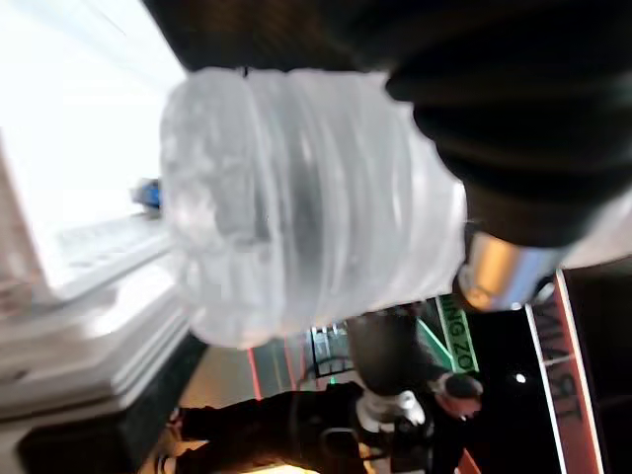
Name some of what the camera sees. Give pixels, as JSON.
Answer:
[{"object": "bottle", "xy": [297, 202]}]

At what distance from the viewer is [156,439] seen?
130mm

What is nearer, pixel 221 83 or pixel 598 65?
pixel 598 65

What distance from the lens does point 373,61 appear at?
7.0 centimetres

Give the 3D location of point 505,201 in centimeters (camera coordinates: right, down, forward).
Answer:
(4.7, -1.3, 7.9)

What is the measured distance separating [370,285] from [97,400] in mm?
114

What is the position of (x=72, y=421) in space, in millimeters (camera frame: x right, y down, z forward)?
(-91, 61, 114)

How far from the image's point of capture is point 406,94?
7.0 cm

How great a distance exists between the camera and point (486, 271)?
102 mm

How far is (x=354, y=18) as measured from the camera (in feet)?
0.20

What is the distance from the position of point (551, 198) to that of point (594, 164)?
10mm

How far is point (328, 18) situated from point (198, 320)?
8.8cm

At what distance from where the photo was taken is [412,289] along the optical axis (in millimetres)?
110

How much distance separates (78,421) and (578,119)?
16.8 cm

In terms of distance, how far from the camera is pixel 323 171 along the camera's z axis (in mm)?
101

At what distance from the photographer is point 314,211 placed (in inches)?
4.08

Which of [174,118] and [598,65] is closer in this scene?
[598,65]
